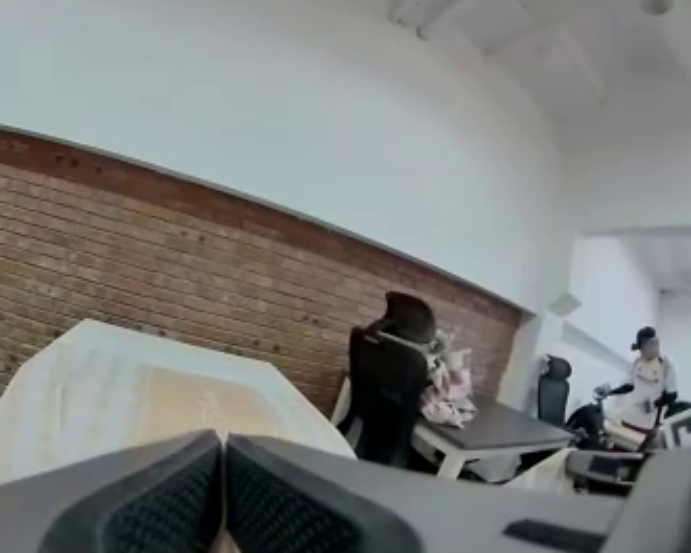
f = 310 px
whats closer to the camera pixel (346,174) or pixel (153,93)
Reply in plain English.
The nearer one is pixel (153,93).
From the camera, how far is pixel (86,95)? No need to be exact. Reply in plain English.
The camera is 0.9 metres from pixel (86,95).
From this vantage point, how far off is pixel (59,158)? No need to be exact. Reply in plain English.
About 0.9 metres from the camera.
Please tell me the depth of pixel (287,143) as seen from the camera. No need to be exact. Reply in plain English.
1.4 metres, roughly.
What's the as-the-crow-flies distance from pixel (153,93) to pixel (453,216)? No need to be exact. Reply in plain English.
Estimated: 1.7 metres.
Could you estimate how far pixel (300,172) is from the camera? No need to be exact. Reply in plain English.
That's 1.4 metres.
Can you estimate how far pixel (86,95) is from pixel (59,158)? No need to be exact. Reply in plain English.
Looks like 0.3 metres.
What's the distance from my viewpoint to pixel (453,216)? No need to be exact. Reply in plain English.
I'd say 2.0 metres.
